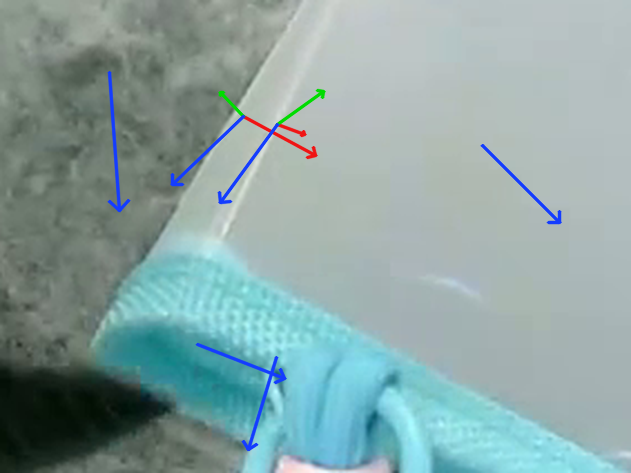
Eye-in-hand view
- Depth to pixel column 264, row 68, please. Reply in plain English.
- Around 22.5cm.
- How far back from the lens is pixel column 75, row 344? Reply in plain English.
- It's roughly 22.3cm from the lens.
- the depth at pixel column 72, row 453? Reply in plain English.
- Its depth is about 11.6cm.
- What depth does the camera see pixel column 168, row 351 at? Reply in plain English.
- 14.3cm, roughly.
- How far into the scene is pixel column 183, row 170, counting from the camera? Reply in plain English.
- It's 23.3cm away.
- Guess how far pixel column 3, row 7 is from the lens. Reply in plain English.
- I'd estimate 23.6cm.
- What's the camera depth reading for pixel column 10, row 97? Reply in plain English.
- It's about 23.3cm away.
